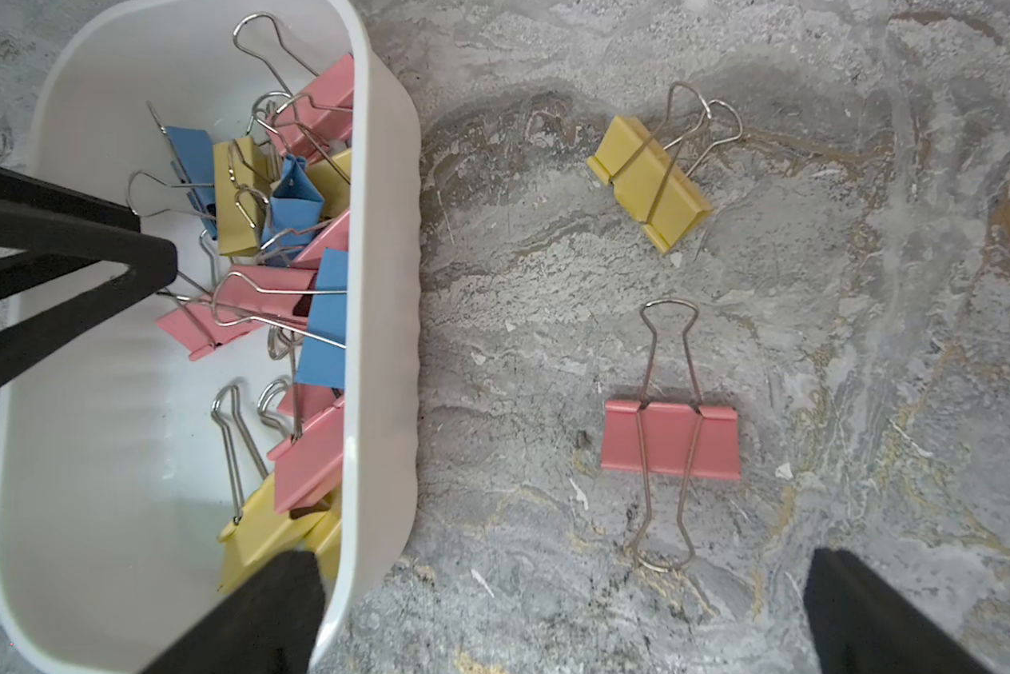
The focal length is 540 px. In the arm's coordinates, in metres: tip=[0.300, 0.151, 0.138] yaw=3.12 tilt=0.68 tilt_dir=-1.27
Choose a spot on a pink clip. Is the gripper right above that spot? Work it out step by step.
Pink clip: at (670, 440)
Spot straight below the gripper: (643, 472)
Offset right in the image ~ 0.010 m
Offset up in the image ~ 0.010 m
Image right, in the arm's axes = (cos(yaw), sin(yaw)) = (cos(3.12), sin(3.12)) = (-1.000, 0.022)
Image up, in the arm's axes = (-sin(yaw), cos(yaw)) = (-0.022, -1.000)
Move = offset right * image right + offset up * image up = 0.010 * (-1.000, 0.022) + 0.010 * (-0.022, -1.000) = (-0.010, -0.010) m
New position = tip + move = (0.300, 0.151) + (-0.010, -0.010) = (0.290, 0.141) m
Length of the move = sqrt((-0.010)**2 + (-0.010)**2) = 0.014 m
Lined up (within 0.02 m)? 0.014 < 0.02, so yes
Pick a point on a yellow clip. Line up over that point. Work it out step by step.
Yellow clip: at (648, 181)
Spot straight below the gripper: (643, 472)
Offset right in the image ~ 0.004 m
Offset up in the image ~ 0.104 m
Image right, in the arm's axes = (cos(yaw), sin(yaw)) = (cos(3.12), sin(3.12)) = (-1.000, 0.022)
Image up, in the arm's axes = (-sin(yaw), cos(yaw)) = (-0.022, -1.000)
Move = offset right * image right + offset up * image up = 0.004 * (-1.000, 0.022) + 0.104 * (-0.022, -1.000) = (-0.006, -0.104) m
New position = tip + move = (0.300, 0.151) + (-0.006, -0.104) = (0.294, 0.047) m
Length of the move = sqrt((-0.006)**2 + (-0.104)**2) = 0.104 m
Lined up already (within 0.02 m)? 0.104 >= 0.02, so no
